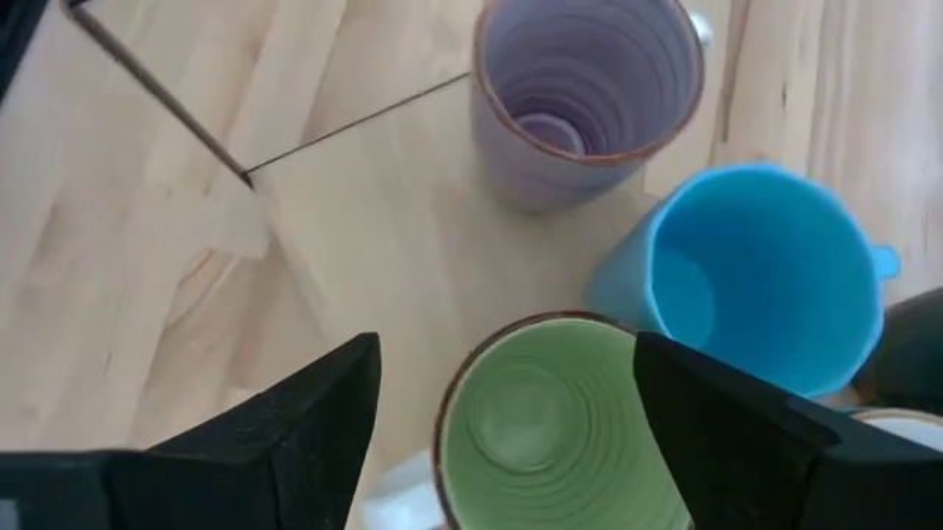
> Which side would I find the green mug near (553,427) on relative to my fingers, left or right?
I'd say right.
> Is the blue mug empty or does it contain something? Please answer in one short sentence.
The blue mug appears to be empty.
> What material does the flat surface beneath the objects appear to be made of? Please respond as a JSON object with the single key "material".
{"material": "wood"}
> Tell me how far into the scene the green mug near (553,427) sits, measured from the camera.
Its depth is about 249 mm.
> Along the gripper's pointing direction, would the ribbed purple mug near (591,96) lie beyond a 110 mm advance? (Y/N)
Y.
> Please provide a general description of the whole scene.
The photo looks down on several mugs gathered on a pale wooden surface, including a purple one, a blue one and one with a green interior. Parts of a dark object and a white, brown-rimmed item are visible at the right edge. Two black gripper fingers extend into view from the bottom of the image.
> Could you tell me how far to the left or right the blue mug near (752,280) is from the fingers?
Roughly 125 mm right.
